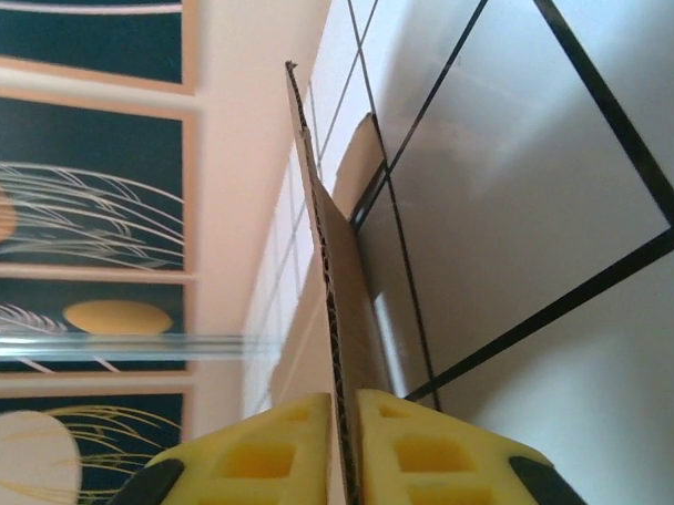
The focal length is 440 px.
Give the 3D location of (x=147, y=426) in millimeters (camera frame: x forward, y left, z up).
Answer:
(811, 354, -327)

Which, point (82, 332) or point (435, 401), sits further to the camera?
point (82, 332)

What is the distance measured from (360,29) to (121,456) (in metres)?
0.821

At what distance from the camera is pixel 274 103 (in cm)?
42.6

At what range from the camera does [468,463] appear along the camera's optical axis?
0.064 meters

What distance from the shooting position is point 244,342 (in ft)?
2.718

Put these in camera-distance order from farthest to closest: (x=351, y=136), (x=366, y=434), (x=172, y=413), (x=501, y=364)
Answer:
(x=172, y=413) > (x=351, y=136) > (x=501, y=364) > (x=366, y=434)

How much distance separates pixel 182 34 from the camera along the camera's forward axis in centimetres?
36.0

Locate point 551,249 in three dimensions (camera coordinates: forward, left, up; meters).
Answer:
(0.108, -0.053, 0.001)

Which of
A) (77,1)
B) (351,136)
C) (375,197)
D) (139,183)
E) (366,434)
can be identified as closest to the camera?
(366,434)

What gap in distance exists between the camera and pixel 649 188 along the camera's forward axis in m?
0.085

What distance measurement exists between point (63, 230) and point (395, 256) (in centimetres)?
53.1

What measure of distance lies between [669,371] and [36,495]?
932mm

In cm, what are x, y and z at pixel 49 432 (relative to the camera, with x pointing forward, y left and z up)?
(76.6, 51.2, -32.0)

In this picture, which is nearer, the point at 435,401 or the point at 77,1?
the point at 435,401

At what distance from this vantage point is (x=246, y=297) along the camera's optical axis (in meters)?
0.767

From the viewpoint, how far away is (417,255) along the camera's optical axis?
0.177 metres

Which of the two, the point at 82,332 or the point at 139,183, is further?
the point at 82,332

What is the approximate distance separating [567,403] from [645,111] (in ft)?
0.213

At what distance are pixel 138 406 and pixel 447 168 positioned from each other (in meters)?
0.852

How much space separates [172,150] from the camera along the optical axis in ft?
1.528

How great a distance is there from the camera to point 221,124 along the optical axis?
17.41 inches

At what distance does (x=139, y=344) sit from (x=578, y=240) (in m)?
0.905
